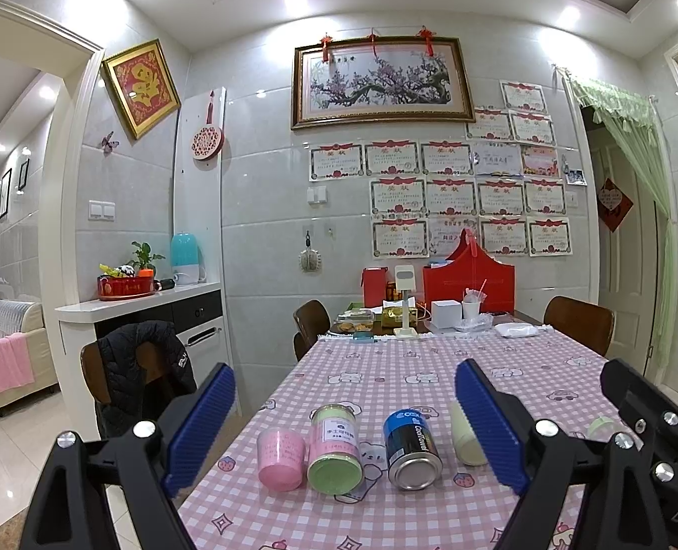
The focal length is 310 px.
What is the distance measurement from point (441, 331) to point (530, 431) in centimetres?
99.7

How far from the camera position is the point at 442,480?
31.4cm

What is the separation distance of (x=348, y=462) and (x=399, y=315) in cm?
82.8

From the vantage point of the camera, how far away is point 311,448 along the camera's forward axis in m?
0.339

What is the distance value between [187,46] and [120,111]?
2.772 ft

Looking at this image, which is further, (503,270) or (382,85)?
(382,85)

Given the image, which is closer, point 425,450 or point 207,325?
point 425,450

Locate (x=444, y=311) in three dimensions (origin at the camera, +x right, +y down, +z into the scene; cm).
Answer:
(37.8, 12.9, 105.2)

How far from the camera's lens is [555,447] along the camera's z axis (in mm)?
59

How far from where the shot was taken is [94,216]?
1.052m

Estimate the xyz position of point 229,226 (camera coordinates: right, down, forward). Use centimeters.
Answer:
(-60.8, -26.8, 162.0)

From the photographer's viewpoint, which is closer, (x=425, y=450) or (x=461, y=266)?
(x=425, y=450)

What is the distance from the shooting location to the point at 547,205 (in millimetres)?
1316

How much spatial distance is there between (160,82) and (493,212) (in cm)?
203.1

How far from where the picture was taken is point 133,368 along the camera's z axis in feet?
2.594

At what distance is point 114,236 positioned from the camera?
1.187m

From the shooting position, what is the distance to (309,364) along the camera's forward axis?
77.3cm

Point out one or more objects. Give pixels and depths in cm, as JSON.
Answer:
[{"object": "pink cup", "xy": [280, 457], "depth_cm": 31.7}, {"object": "pale green jar", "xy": [335, 449], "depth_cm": 31.4}, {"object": "cream cup", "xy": [465, 439], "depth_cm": 32.4}, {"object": "pink checked tablecloth", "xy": [371, 537], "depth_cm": 23.2}, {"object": "blue can", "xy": [411, 449], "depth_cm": 30.5}, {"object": "black jacket", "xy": [142, 372], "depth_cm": 83.0}]
